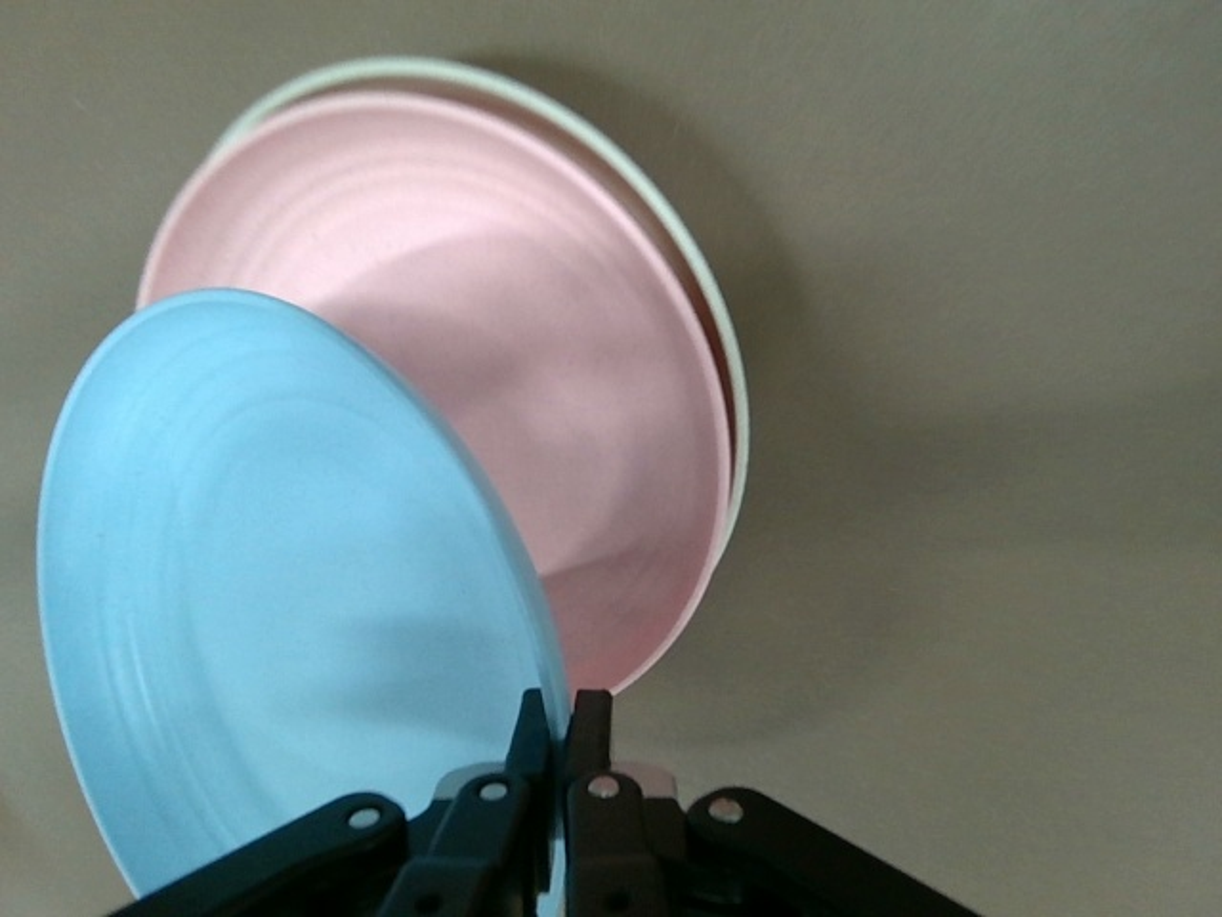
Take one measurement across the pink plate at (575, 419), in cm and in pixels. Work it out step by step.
Real span: about 17.4 cm
Opposite edges: (246, 134), (719, 551)
Span in the image = sqrt((719 - 246)^2 + (551 - 134)^2) = 631 px
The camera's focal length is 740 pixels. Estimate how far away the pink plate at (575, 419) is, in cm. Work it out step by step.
Depth = focal length * real span / span in the image = 740 * 17.4 / 631 = 20.4 cm
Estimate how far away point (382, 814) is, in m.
0.11
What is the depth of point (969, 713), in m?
0.24
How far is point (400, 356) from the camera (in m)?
0.23
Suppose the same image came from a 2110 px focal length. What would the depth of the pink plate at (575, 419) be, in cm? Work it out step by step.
Depth = focal length * real span / span in the image = 2110 * 17.4 / 631 = 58.2 cm
